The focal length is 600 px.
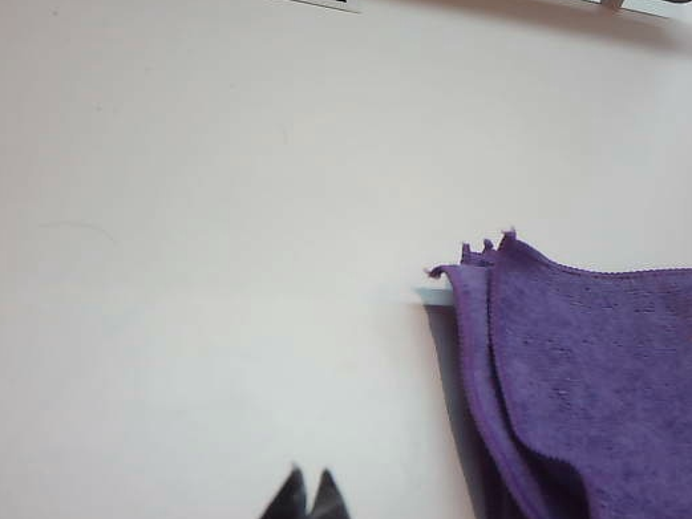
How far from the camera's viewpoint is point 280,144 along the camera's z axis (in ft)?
1.097

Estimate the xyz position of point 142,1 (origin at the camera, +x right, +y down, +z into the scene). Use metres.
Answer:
(-0.141, -0.179, 0.424)

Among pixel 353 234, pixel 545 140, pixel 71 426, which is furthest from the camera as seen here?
pixel 545 140

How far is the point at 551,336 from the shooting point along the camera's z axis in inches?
9.83

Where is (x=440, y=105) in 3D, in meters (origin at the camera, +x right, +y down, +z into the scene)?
(0.064, -0.105, 0.407)

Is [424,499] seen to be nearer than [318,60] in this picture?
Yes

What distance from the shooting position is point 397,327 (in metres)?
0.254

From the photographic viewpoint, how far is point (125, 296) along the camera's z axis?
0.773ft

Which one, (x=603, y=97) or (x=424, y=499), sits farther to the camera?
(x=603, y=97)

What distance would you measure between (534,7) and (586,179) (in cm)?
30.8

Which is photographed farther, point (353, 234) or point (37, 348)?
point (353, 234)

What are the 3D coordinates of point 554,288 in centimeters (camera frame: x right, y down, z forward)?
(9.5, 1.3, 27.2)

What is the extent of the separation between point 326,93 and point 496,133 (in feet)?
0.377

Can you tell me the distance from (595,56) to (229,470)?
1.649 feet

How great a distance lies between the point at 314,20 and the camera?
465mm

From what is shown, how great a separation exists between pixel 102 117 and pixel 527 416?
251 millimetres

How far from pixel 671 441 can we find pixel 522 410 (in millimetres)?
56

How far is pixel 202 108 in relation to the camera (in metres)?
0.344

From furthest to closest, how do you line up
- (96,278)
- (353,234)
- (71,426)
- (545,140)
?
1. (545,140)
2. (353,234)
3. (96,278)
4. (71,426)

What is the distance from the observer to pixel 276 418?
0.211 meters

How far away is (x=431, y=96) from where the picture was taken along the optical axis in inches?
16.30

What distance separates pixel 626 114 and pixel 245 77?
29.2 cm

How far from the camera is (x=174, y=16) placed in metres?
0.418
